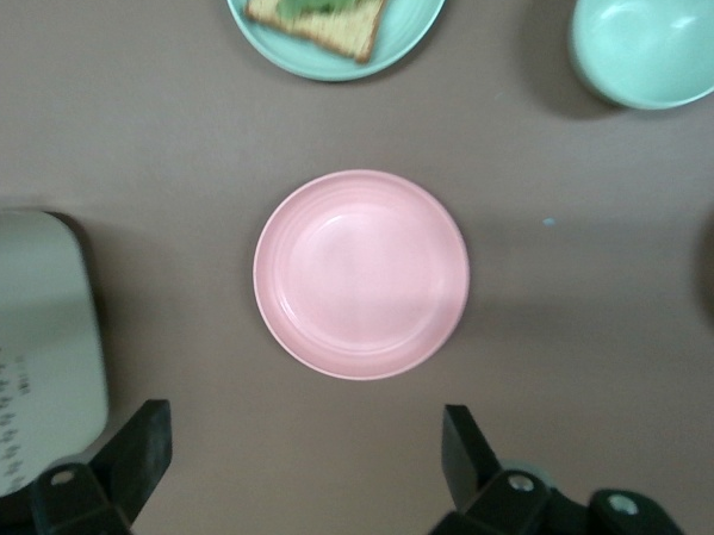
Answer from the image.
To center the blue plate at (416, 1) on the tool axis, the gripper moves 0.080 m right and 0.261 m up.
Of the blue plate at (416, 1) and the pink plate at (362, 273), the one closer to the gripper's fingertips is the pink plate.
